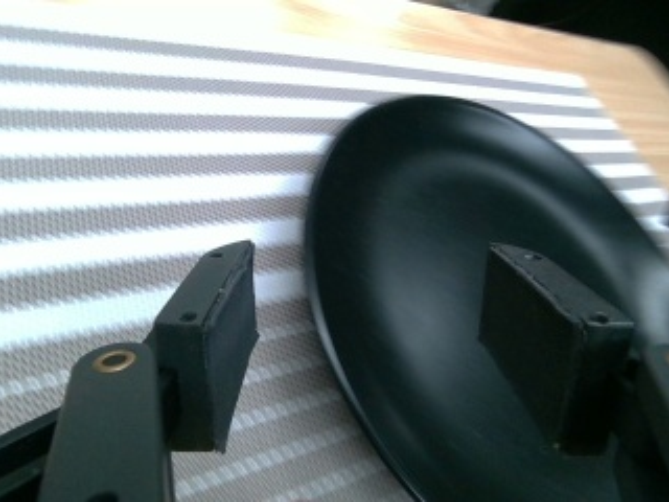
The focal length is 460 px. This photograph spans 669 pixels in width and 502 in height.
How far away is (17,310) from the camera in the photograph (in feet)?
0.426

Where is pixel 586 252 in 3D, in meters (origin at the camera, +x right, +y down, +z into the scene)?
(0.134, 0.001, 0.241)

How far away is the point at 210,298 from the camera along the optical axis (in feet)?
0.249

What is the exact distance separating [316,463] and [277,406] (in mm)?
21

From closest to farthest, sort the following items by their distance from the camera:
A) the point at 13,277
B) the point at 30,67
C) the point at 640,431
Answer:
1. the point at 640,431
2. the point at 13,277
3. the point at 30,67

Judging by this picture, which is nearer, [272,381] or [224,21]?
[272,381]

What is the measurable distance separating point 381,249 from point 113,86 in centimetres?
12.7

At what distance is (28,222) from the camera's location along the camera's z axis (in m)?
0.143

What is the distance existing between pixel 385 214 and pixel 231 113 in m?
0.082

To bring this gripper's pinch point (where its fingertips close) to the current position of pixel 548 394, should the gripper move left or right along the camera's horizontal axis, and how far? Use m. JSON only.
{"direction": "right", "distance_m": 0.029}

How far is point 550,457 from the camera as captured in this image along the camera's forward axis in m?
0.174

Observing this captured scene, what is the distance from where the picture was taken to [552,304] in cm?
7.8

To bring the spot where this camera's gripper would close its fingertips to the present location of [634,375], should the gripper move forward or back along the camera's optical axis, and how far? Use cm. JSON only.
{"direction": "back", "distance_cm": 4.2}

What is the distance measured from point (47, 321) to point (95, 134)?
2.91 inches

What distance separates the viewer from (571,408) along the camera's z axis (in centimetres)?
7.5

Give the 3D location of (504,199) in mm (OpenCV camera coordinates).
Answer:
(88, -27, 236)

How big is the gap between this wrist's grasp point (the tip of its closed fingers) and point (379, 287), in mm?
67

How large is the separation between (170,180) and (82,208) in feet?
0.106

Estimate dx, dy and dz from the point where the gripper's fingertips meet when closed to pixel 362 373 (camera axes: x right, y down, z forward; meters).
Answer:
(0.001, 0.033, 0.036)

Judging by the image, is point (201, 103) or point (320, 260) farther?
point (201, 103)

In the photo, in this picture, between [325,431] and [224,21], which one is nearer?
[325,431]

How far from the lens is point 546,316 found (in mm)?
80

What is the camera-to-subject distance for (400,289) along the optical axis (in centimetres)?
18.5

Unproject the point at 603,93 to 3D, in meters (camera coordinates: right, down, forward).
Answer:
(0.226, -0.133, 0.380)

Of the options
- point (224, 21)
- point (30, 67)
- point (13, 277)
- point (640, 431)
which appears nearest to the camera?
point (640, 431)

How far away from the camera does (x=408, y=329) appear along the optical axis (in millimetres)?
180

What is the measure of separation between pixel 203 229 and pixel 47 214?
0.165 ft
